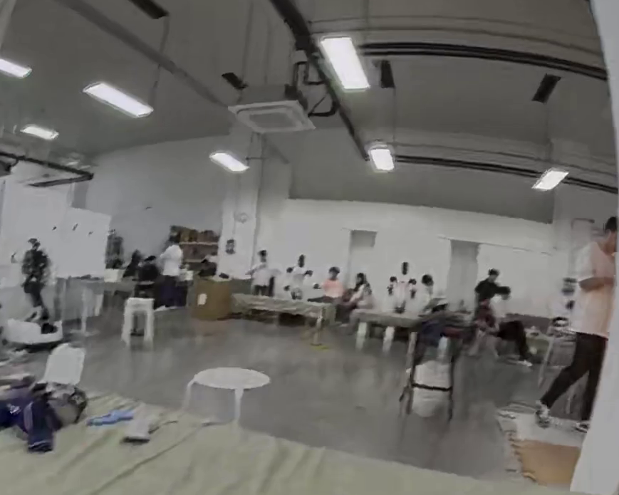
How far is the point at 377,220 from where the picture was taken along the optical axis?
8903mm

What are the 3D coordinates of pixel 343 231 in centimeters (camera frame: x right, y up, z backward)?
(75.3, 37.4, -902.4)

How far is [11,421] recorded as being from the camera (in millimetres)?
739

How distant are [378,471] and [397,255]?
807.3 centimetres

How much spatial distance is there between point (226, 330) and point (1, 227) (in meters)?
3.799

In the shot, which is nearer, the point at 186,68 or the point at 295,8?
the point at 295,8

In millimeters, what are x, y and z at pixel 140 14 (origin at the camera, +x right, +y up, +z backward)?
(-2697, 4299, -6159)

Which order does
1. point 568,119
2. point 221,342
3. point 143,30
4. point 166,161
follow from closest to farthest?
1. point 221,342
2. point 143,30
3. point 568,119
4. point 166,161

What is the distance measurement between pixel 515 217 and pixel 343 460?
28.495 feet

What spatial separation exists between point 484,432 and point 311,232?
6930mm

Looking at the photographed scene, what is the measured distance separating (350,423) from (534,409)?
81.56 inches

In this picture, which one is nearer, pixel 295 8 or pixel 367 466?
pixel 367 466

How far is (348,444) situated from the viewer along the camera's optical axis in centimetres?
214.0

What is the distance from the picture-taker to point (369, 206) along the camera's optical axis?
29.518 ft

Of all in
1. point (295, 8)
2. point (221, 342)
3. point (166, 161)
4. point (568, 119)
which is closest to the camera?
point (295, 8)

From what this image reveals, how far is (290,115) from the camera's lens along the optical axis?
6.000 m

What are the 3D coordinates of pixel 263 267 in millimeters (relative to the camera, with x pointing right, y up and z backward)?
(-1027, -442, -9188)

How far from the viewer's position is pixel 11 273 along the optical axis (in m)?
3.536

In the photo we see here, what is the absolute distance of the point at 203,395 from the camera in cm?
273.2

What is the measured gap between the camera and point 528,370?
18.311ft

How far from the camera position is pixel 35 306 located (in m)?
3.558

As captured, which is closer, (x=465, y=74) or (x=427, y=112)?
(x=465, y=74)

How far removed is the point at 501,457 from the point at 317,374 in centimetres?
221.8
